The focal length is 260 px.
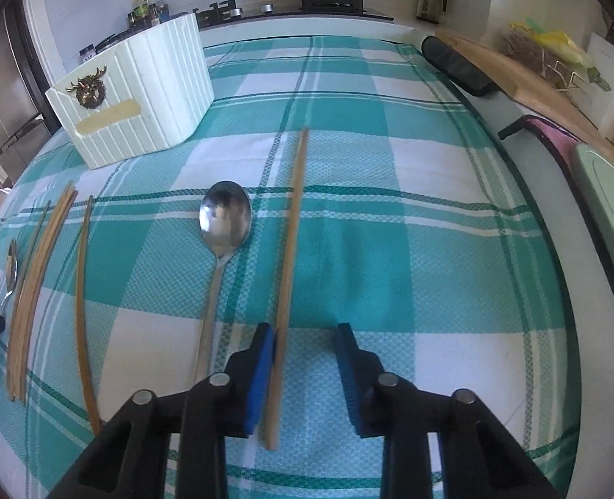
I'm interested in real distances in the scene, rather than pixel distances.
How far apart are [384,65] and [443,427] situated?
45.3cm

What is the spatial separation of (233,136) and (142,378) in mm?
211

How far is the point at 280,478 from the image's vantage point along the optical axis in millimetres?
85

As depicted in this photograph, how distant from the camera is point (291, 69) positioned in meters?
0.320

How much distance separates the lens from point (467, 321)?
0.397 feet

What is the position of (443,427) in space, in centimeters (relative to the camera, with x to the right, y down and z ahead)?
(4.3, 5.5, 5.9)

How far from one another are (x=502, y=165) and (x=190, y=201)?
26.9 centimetres

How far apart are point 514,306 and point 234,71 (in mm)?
454

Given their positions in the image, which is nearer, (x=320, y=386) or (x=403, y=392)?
(x=403, y=392)

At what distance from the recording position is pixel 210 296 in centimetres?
13.7

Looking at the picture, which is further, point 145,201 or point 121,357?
point 145,201

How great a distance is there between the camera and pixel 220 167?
0.196 m

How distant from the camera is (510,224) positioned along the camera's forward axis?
0.152 meters

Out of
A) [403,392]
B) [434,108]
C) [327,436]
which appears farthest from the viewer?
[434,108]

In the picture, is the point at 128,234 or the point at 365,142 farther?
the point at 365,142

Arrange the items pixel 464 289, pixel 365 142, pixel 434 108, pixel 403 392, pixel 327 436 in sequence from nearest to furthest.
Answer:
1. pixel 403 392
2. pixel 327 436
3. pixel 464 289
4. pixel 365 142
5. pixel 434 108

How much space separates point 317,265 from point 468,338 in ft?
0.314

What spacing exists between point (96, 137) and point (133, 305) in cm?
19.8

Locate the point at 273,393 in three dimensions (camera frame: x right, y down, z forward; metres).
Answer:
(-0.016, 0.068, 0.109)

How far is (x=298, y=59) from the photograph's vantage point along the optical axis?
1.150 ft

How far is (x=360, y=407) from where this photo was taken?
68 millimetres

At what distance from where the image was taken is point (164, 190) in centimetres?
18.8

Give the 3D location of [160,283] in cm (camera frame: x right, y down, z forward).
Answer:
(-9.1, 2.0, 14.2)
